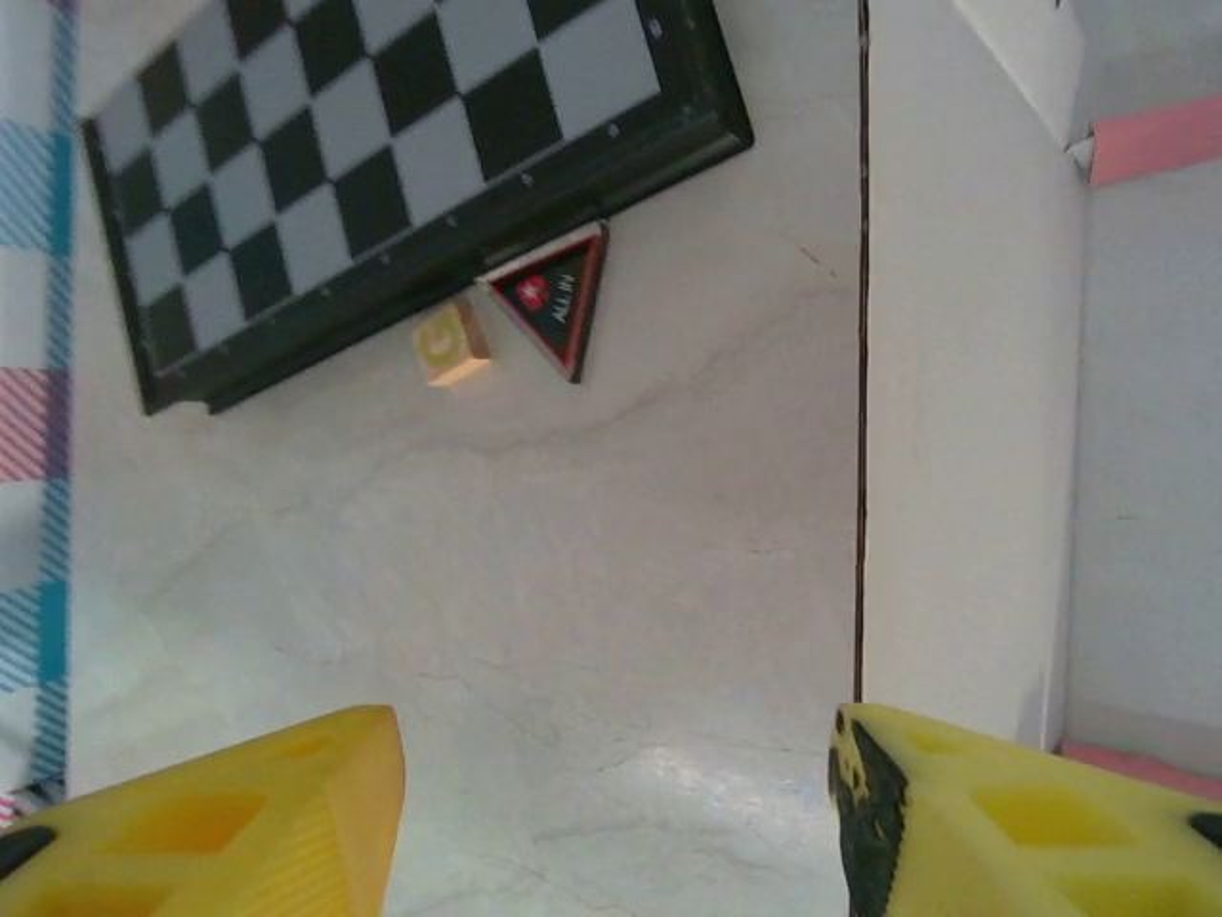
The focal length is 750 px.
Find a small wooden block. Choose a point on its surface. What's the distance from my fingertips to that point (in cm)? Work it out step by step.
Where the fingertips would meet: at (614, 744), depth: about 9.3 cm
Small wooden block: at (451, 348), depth: about 34.8 cm
Ahead = object depth - fingertip depth = 34.8 - 9.3 = 25.5 cm
Right of the fingertips: about -7.1 cm
Down from the fingertips: about -8.7 cm
Straight-line distance = sqrt(ahead^2 + right^2 + down^2) = sqrt(25.5^2 + (-7.1)^2 + (-8.7)^2) = 27.9 cm
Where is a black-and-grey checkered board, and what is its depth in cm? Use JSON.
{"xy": [298, 132], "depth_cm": 34.9}
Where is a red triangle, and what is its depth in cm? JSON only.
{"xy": [545, 287], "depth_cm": 33.0}
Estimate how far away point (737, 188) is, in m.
0.29
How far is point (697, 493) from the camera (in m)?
0.31
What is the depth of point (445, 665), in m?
0.38
